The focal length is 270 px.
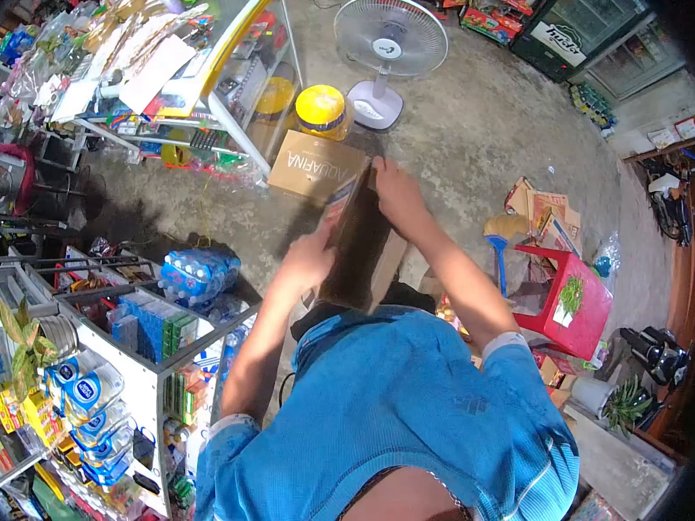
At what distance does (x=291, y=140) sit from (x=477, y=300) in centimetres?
104.0

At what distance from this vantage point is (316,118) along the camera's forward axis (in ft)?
3.431

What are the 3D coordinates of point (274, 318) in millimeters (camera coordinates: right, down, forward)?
(-98, 79, 348)

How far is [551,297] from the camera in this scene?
3.299 feet

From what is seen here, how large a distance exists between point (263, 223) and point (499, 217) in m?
1.365

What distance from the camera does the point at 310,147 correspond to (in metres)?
1.098

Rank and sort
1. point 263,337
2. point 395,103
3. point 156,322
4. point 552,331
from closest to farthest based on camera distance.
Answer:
point 263,337 → point 156,322 → point 552,331 → point 395,103

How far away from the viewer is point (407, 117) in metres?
1.391

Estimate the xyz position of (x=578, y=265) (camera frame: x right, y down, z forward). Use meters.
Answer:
(1.184, 0.022, 0.977)

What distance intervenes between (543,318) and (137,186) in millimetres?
2496

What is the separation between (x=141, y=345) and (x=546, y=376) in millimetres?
2094

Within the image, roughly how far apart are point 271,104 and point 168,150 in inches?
28.45

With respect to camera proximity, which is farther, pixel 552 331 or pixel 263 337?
pixel 552 331

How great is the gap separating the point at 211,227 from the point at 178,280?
49.6 cm

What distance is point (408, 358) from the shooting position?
0.333m

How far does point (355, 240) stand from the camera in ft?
2.423

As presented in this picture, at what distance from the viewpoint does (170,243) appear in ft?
4.365

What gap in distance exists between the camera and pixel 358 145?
143.6 centimetres

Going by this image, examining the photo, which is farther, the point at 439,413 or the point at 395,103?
the point at 395,103

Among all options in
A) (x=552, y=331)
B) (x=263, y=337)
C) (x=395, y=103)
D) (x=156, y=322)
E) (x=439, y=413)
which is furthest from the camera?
(x=395, y=103)

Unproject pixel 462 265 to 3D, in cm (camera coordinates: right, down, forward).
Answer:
(17.2, 0.7, 37.5)

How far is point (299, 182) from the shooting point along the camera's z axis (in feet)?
3.576
